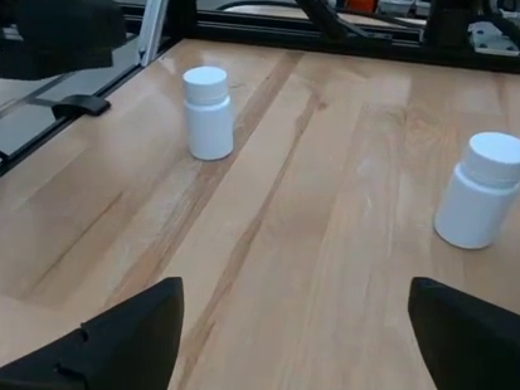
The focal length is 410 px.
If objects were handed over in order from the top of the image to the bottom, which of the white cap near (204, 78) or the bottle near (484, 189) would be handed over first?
the white cap
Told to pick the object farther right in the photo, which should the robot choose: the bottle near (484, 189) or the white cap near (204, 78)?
the bottle
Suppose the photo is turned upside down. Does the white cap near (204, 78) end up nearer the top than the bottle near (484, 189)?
no
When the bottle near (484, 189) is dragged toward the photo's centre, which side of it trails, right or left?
right
